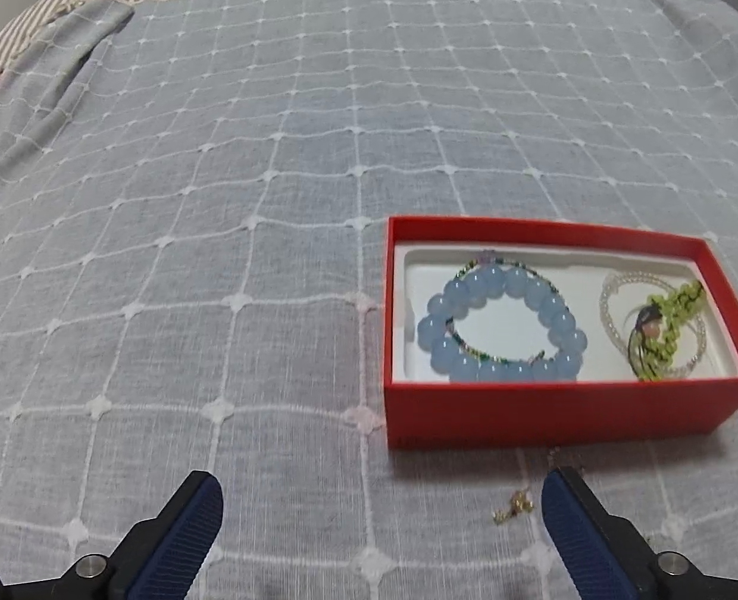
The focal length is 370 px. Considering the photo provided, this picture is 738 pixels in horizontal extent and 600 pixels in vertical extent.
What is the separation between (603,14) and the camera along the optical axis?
55.6 cm

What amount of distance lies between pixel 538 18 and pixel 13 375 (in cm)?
80.8

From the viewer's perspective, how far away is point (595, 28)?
0.548m

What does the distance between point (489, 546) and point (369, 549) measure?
0.050m

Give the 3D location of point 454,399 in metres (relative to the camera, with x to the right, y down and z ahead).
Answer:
(0.030, 0.035, 0.149)

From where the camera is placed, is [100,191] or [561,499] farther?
[100,191]

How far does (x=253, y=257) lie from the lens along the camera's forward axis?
274mm

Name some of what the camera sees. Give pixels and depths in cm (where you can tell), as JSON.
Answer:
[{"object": "green bead bracelet", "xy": [676, 318]}, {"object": "red box", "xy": [564, 416], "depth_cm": 15.6}, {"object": "blue bead bracelet", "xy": [557, 327]}]

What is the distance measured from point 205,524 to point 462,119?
409mm

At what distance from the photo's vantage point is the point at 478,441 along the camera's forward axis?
17.6 centimetres

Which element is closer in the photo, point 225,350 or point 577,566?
point 577,566

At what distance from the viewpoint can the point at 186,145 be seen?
0.406 metres

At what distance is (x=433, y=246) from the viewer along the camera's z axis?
8.27 inches

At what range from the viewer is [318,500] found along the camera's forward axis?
0.168m

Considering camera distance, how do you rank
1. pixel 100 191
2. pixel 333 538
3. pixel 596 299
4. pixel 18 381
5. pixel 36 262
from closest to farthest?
pixel 333 538 → pixel 596 299 → pixel 18 381 → pixel 36 262 → pixel 100 191

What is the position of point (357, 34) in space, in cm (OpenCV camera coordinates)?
(-2.1, -42.2, 59.6)

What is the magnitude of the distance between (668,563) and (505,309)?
0.139 metres

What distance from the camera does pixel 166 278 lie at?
268 millimetres
